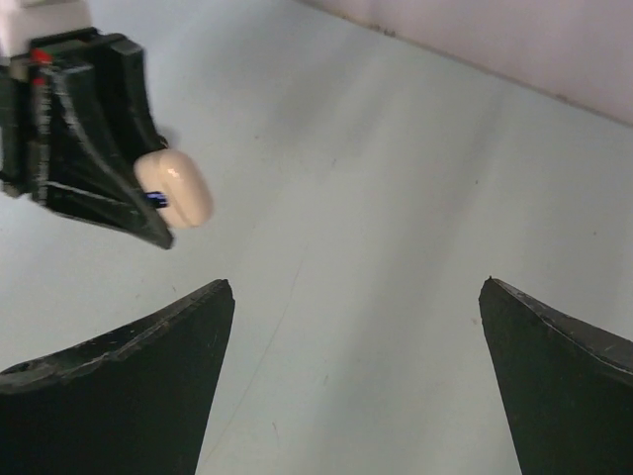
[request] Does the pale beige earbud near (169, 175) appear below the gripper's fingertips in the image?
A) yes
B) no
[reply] B
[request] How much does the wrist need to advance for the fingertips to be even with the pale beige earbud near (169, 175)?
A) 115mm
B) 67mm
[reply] A
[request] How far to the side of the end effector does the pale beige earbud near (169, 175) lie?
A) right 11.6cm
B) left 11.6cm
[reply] B
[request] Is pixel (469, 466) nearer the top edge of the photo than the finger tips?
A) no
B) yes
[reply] A
